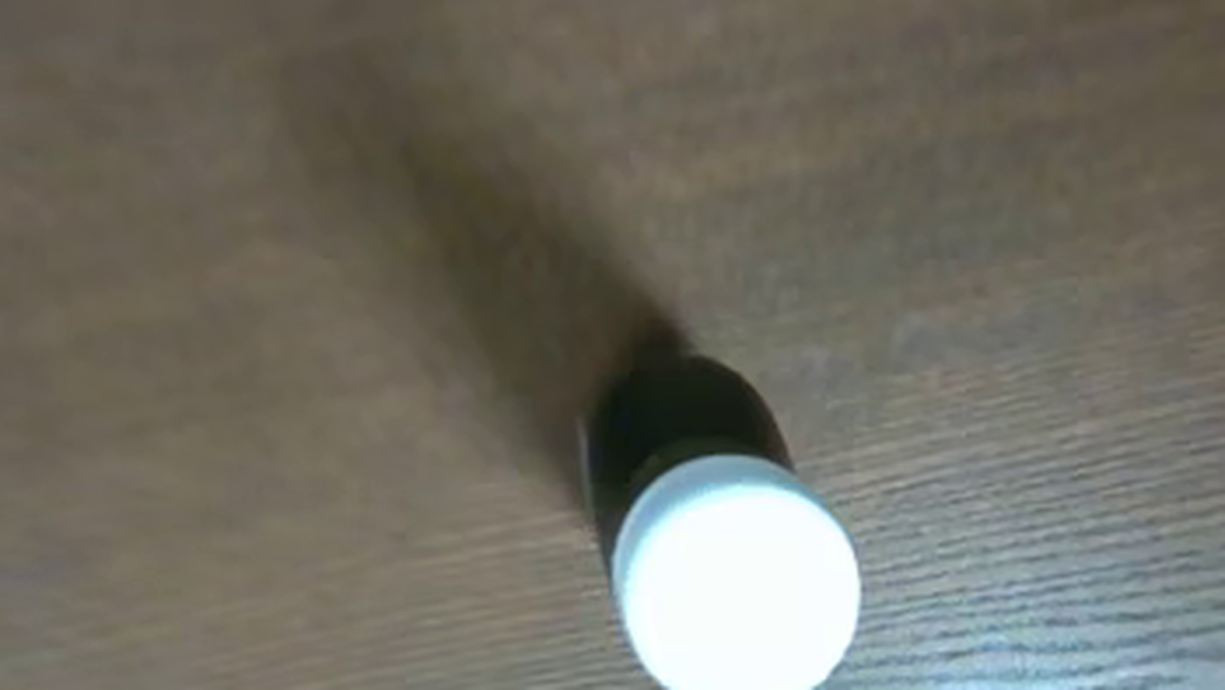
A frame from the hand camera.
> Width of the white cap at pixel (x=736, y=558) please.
32 millimetres.
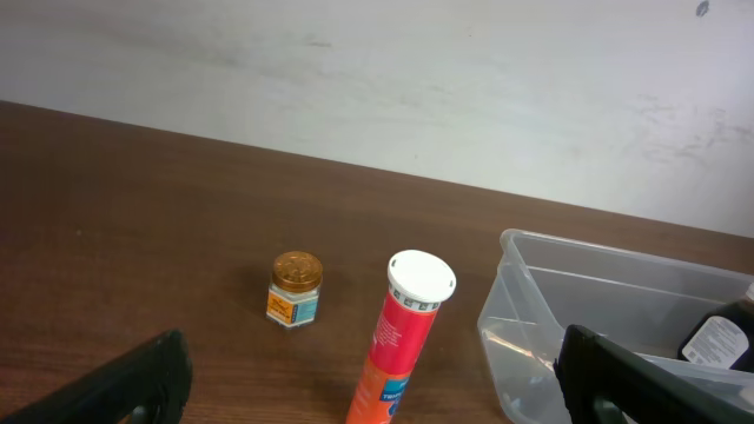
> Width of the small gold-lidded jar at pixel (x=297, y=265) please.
38 millimetres.
